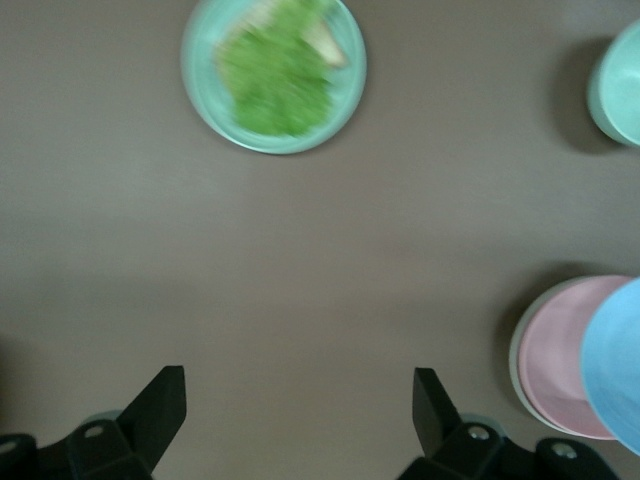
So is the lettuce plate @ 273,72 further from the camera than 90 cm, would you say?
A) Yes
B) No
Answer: B) No
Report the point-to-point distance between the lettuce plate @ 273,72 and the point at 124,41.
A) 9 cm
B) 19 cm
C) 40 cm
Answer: B) 19 cm
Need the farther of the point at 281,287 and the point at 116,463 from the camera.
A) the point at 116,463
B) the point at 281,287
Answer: B) the point at 281,287
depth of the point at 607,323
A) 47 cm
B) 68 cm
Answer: A) 47 cm
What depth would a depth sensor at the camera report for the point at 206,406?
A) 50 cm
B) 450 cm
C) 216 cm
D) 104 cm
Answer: A) 50 cm
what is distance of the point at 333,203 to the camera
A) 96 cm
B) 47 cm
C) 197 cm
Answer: B) 47 cm
